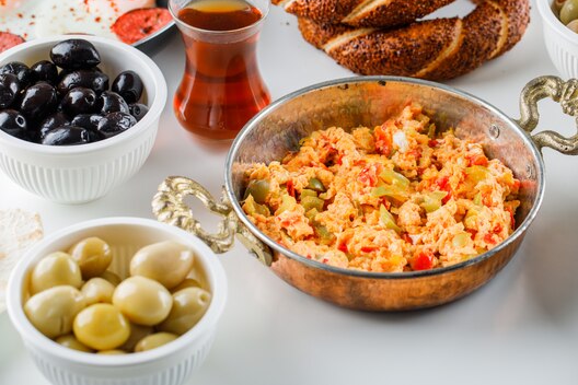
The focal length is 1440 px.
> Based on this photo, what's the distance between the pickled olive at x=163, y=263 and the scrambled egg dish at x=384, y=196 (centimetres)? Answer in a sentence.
The segment joining the pickled olive at x=163, y=263 and the scrambled egg dish at x=384, y=196 has a length of 13.7 cm.
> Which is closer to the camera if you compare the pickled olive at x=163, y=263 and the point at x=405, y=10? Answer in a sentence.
In the depth comparison of the pickled olive at x=163, y=263 and the point at x=405, y=10, the closer one is the pickled olive at x=163, y=263.
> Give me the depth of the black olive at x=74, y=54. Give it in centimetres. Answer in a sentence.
The black olive at x=74, y=54 appears at a camera distance of 75.4 cm.
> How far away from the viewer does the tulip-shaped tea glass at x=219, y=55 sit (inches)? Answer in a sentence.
The tulip-shaped tea glass at x=219, y=55 has a depth from the camera of 30.5 in.
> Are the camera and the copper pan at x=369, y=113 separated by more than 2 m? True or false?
false
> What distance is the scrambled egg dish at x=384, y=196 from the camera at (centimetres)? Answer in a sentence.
Along the camera's viewing axis, the scrambled egg dish at x=384, y=196 is 72.7 cm out.
